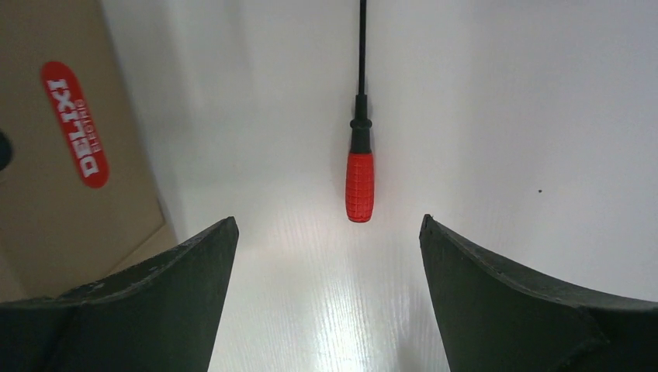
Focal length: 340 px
1. How far does point <84, 259> lie from the point of view of this shot?
20.0 centimeters.
2. How far does point <145, 87> lie from the point of view of this shot?
25.9 centimeters.
3. How far does point <419, 209> lie from the point of view of this shot?
28.0 centimeters.
4. How far does point <639, 141> lie from the point of view of this shot?
24.5 centimeters.
5. How far does point <425, 294> lie from the point of view of this shot?
31.2 centimeters.
6. How far does point <88, 211> lie from the point of view of this shot?
20.8 centimeters.
7. What's the distance to point <126, 295> from the camera position?
6.8 centimeters.
